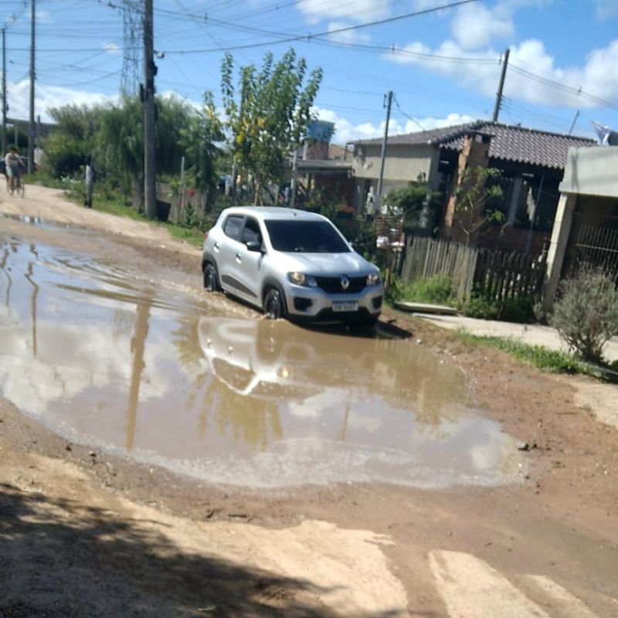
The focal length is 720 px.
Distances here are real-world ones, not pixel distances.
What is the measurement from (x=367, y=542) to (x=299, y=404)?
2.98 meters

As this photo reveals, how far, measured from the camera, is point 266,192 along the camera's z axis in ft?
68.9

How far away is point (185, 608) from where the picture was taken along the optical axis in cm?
329

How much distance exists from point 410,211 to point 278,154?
6429mm

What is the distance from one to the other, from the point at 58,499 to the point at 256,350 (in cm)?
512

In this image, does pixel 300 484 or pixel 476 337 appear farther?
pixel 476 337

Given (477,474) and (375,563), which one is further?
(477,474)

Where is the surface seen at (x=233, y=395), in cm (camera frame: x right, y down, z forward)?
(-79, 91, 753)

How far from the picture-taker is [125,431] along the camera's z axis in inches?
246

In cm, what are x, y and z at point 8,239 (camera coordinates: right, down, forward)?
(-724, -168, 1730)

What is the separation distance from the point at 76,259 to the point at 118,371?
8194mm

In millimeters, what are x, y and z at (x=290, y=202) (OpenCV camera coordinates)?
(-627, -3545, 23828)

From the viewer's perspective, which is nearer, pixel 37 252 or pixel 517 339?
pixel 517 339

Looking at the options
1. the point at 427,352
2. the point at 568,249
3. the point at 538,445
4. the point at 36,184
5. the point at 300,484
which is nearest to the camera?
the point at 300,484

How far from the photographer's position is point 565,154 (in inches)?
1033

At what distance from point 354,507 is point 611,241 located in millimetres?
9911

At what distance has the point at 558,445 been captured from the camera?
22.9 feet

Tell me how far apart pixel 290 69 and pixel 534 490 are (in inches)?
579

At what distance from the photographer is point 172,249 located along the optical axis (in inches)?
769

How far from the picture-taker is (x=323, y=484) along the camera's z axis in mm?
5531

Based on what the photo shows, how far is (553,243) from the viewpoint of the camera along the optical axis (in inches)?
547

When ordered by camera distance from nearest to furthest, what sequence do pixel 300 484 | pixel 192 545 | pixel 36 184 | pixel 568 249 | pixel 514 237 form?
pixel 192 545, pixel 300 484, pixel 568 249, pixel 514 237, pixel 36 184

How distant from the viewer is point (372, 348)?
33.7 feet
